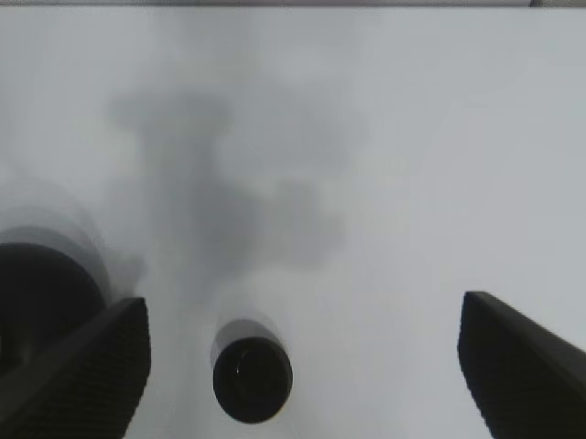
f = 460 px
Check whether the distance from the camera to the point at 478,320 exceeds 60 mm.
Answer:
Yes.
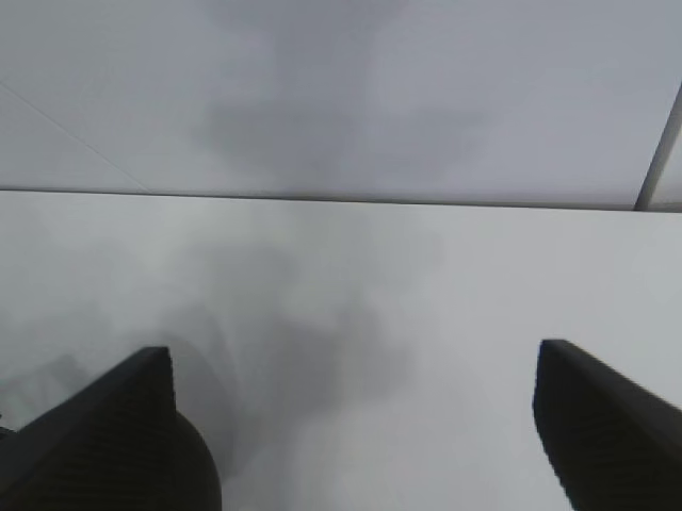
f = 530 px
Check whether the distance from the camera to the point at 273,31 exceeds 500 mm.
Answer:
No.
